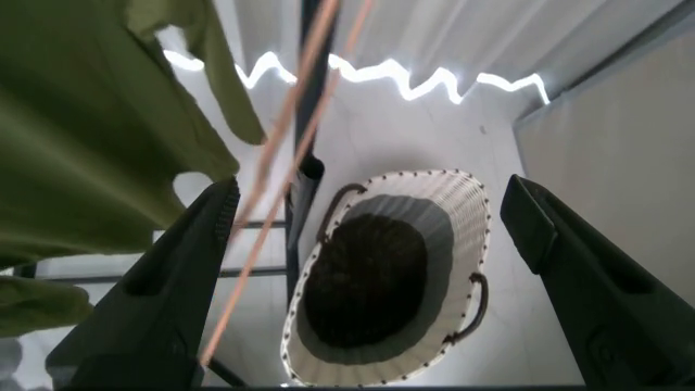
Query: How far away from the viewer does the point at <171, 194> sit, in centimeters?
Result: 51.8 centimeters
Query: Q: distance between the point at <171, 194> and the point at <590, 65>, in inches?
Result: 53.4 inches
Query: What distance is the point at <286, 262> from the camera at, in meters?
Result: 1.062 meters
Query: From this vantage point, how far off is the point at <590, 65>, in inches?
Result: 46.4 inches
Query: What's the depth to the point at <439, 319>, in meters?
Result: 0.737 meters
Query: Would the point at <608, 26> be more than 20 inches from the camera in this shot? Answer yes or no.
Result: yes
